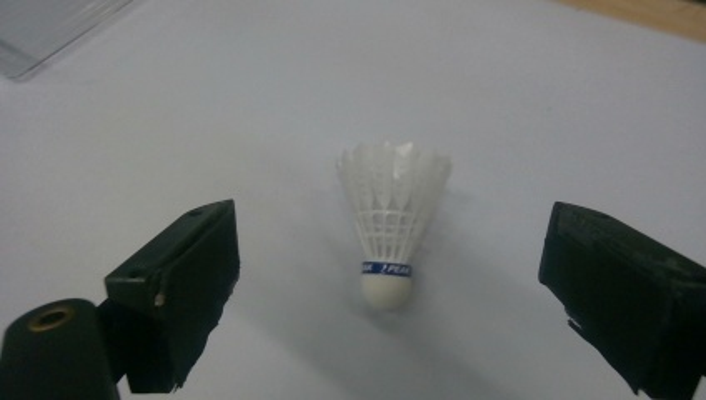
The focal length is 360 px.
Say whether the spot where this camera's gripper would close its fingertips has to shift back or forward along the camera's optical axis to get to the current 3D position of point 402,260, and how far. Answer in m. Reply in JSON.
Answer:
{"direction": "forward", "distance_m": 0.063}

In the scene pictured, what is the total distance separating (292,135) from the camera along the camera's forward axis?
248 millimetres

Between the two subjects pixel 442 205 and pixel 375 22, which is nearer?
pixel 442 205

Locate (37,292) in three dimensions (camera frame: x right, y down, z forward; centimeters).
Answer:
(-17.6, 5.2, 20.1)

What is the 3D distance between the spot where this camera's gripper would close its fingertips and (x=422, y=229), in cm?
7.3

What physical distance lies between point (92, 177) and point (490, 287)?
0.26 m

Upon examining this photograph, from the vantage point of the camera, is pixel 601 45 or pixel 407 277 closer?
pixel 407 277

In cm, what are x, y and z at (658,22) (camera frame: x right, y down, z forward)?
(24.9, -14.4, 29.2)

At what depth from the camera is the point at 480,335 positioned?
184 millimetres

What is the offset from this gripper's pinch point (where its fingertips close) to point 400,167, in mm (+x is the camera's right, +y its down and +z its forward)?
(14, -22, 57)

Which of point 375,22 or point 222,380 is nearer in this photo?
point 222,380

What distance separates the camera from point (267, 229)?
0.706ft

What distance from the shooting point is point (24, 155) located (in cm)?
24.6

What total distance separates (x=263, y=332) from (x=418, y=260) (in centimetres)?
9.2

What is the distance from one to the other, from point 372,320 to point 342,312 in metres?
0.02

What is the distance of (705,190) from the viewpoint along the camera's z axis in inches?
8.55

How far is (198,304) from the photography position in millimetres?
70

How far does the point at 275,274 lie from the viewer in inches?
7.96

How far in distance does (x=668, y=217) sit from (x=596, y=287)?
0.19m

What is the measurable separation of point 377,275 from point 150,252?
122mm

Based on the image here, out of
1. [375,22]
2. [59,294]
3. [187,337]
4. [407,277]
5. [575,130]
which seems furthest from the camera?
[375,22]

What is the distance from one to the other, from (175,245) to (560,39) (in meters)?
0.32

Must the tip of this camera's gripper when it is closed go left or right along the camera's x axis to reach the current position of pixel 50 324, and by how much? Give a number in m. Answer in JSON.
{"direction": "left", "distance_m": 0.058}

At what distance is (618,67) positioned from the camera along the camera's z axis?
26.8cm

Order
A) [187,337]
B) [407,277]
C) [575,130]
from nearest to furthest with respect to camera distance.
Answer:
1. [187,337]
2. [407,277]
3. [575,130]

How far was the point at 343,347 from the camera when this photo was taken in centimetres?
18.3

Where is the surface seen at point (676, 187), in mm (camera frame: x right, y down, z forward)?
(198, -7, 219)
